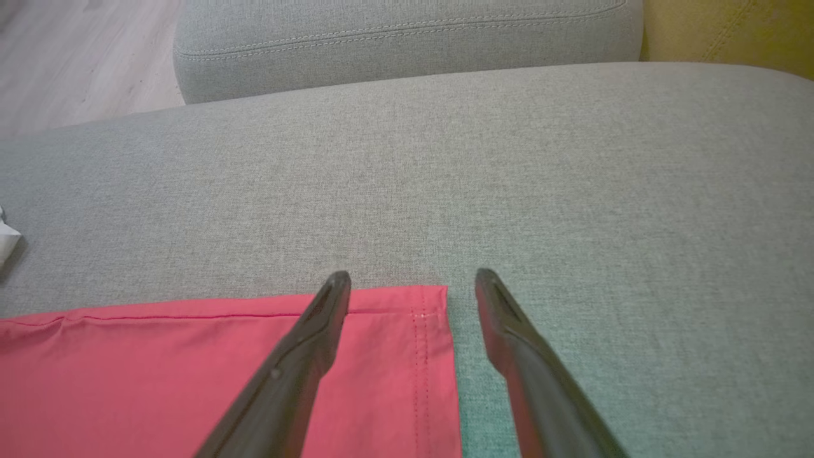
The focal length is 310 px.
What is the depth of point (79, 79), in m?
0.931
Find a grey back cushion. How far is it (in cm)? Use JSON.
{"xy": [407, 44], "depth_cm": 31.7}
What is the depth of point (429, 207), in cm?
17.4
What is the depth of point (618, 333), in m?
0.139
